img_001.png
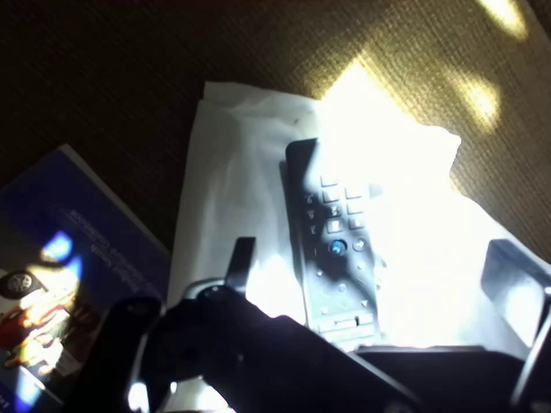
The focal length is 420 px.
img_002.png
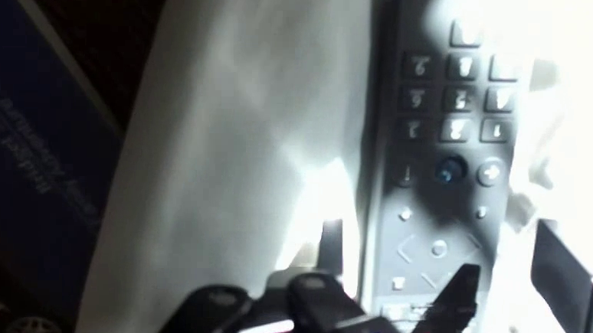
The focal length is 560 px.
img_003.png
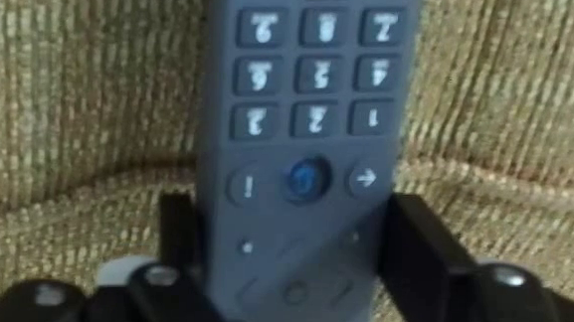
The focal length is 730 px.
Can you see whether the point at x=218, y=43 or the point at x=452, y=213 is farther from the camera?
the point at x=452, y=213
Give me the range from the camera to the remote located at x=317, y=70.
~14.9 cm
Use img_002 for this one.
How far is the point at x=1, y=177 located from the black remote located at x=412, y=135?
~13.3 cm
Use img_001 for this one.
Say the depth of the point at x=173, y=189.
~26.3 cm
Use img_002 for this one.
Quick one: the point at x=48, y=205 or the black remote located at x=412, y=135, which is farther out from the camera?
the point at x=48, y=205
